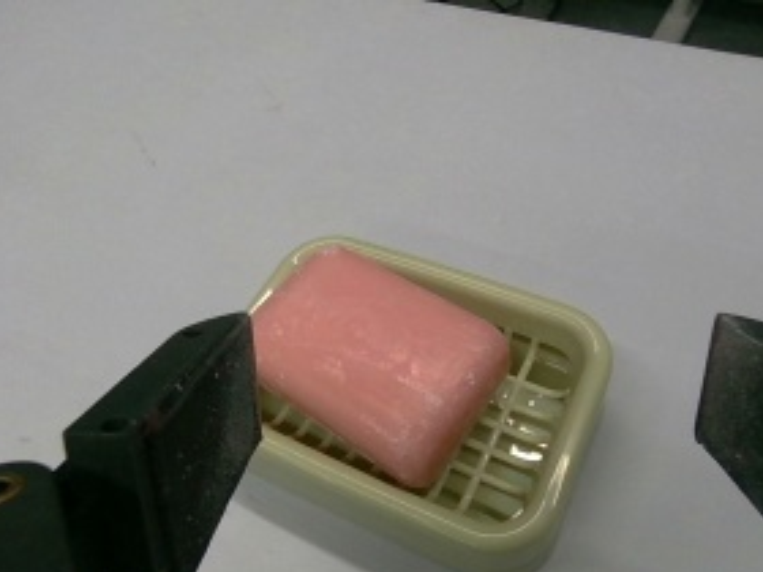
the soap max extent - 7.9 centimeters
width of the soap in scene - 5.2 centimeters
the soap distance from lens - 17.6 centimeters
